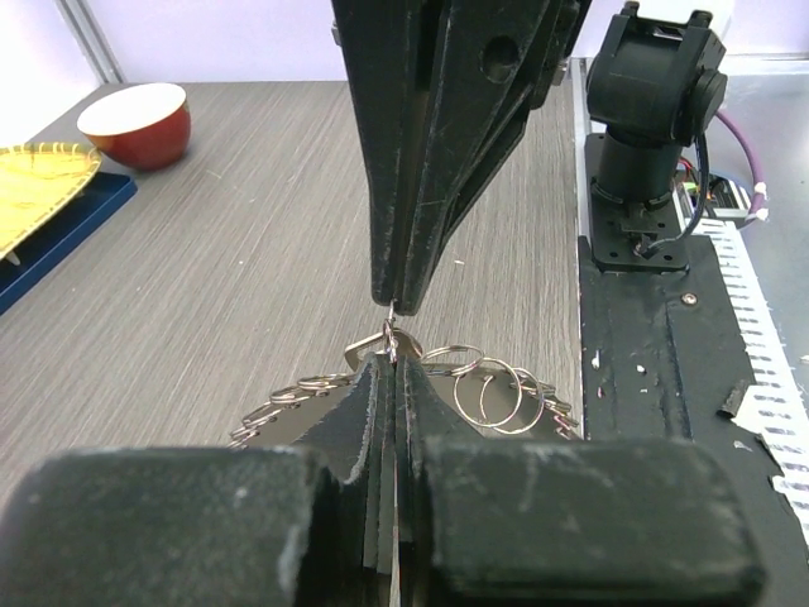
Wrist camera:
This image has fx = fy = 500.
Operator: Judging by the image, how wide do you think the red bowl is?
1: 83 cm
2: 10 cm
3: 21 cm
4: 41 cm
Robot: 2
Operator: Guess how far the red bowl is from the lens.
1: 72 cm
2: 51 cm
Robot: 2
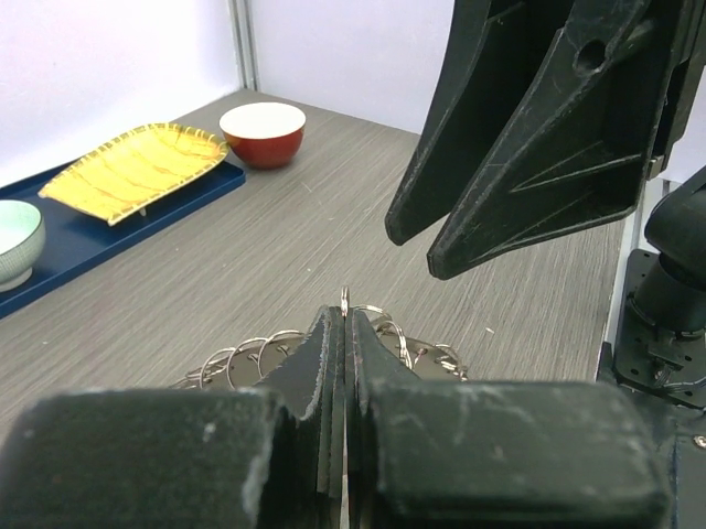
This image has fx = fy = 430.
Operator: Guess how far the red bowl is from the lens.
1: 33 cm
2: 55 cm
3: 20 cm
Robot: 2
